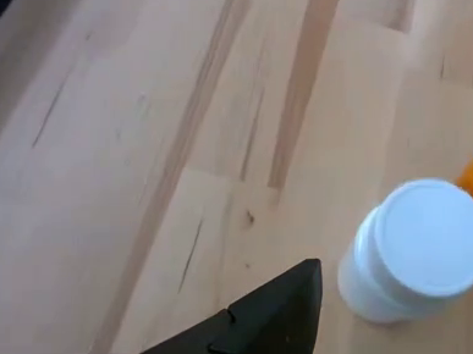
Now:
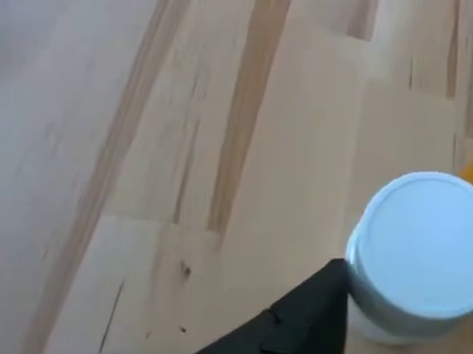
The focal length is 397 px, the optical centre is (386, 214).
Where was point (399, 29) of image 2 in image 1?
[433, 24]
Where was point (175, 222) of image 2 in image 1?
[242, 179]
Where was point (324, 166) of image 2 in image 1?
[365, 141]
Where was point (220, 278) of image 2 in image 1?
[278, 227]
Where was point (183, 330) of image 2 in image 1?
[248, 266]
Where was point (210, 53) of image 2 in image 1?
[272, 38]
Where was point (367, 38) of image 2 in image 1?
[405, 31]
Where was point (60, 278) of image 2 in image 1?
[153, 217]
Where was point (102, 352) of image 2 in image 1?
[185, 277]
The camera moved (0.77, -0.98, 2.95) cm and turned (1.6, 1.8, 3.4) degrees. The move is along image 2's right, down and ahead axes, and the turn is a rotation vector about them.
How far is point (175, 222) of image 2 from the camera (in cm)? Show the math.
Match in image 1: (242, 179)
Lens distortion: small
With the camera's turn undone = (242, 179) rotated by (-1.6, -1.8, -3.4) degrees = (226, 199)
Parallax in x = 226 - 175 = 51 px
Pixels from centre = 226 - 386 = -160 px
Depth = (focal length × move right - pixels from centre × move ahead) / parallax = (397 × 0.77 - (-160) × 2.95) / 51 = (305.69 - (-472)) / 51 = 777.69 / 51 = 15.2 cm
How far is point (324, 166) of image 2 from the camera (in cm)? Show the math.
Match in image 1: (365, 141)
Lens distortion: small
With the camera's turn undone = (365, 141) rotated by (-1.6, -1.8, -3.4) degrees = (349, 154)
Parallax in x = 349 - 324 = 25 px
Pixels from centre = 349 - 386 = -37 px
Depth = (focal length × move right - pixels from centre × move ahead) / parallax = (397 × 0.77 - (-37) × 2.95) / 25 = (305.69 - (-109.15)) / 25 = 414.84 / 25 = 16.6 cm
